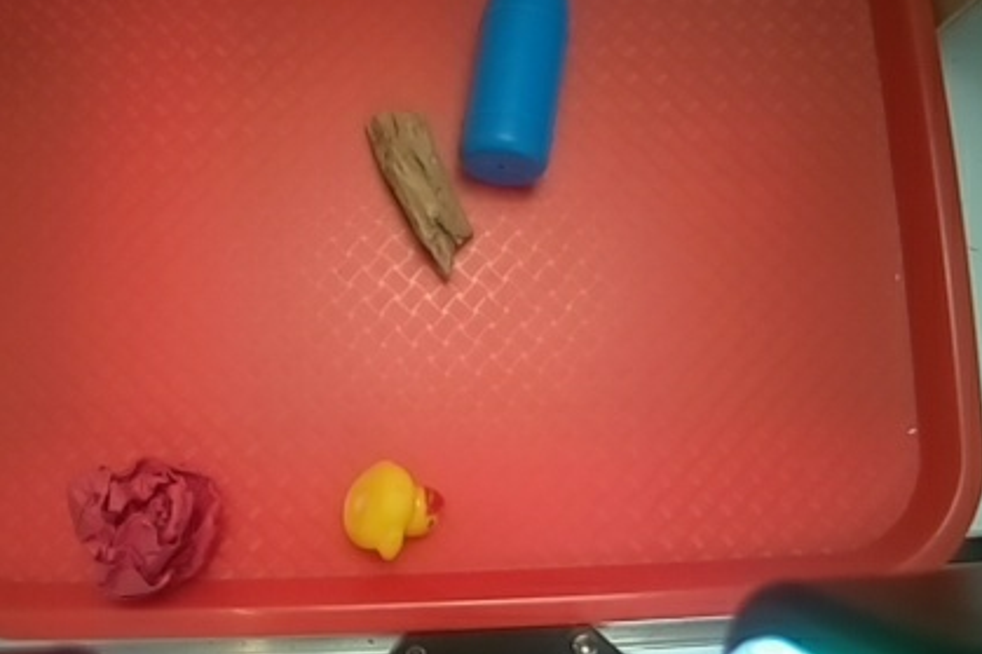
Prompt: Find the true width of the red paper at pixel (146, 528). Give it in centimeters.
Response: 4.5 centimeters

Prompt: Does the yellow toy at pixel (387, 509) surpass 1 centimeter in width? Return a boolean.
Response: true

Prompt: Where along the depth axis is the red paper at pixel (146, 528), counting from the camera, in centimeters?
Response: 23.6 centimeters

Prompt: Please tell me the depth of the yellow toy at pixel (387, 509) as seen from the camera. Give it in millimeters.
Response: 251 millimeters

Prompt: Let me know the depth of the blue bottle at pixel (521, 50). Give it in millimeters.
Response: 255 millimeters

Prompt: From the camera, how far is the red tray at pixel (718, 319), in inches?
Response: 10.7 inches

